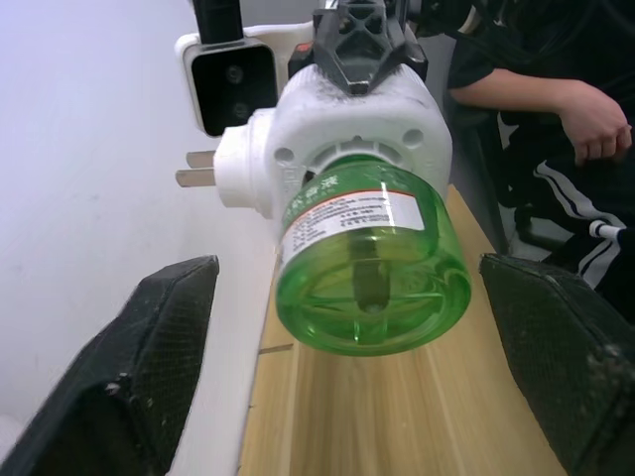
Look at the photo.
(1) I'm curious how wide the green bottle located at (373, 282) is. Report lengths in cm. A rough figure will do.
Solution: 4 centimeters
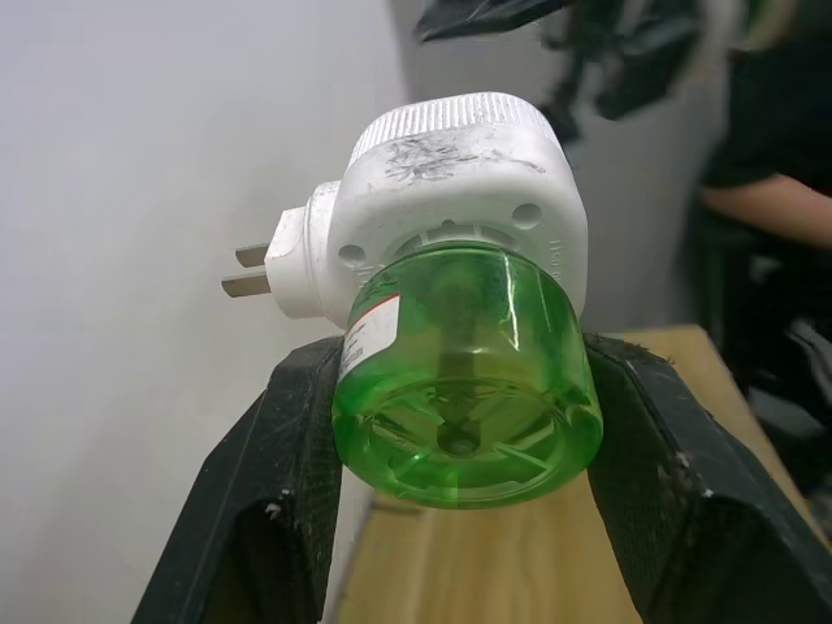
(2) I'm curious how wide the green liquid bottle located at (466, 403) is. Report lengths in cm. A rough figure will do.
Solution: 4 centimeters
